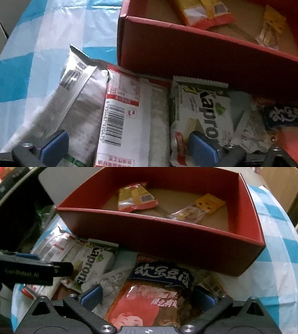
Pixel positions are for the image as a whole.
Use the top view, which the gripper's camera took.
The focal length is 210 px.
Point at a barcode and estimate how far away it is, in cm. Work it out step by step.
Pixel: (113, 124)
Edge pixels: (111, 144), (117, 106)
Apparent size = √((117 − 111)² + (144 − 106)²) = 38 px
True size ≈ 2.9 cm
Depth = focal length × true size ÷ apparent size = 210 × 2.9 ÷ 38 = 16.0 cm
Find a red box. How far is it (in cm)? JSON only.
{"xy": [210, 54], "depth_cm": 15.6}
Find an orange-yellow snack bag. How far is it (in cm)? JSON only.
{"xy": [193, 0], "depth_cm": 23.4}
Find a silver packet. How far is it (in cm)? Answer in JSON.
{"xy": [73, 98], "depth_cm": 15.5}
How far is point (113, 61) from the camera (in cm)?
20.4
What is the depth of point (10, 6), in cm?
36.5
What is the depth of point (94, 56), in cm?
20.6
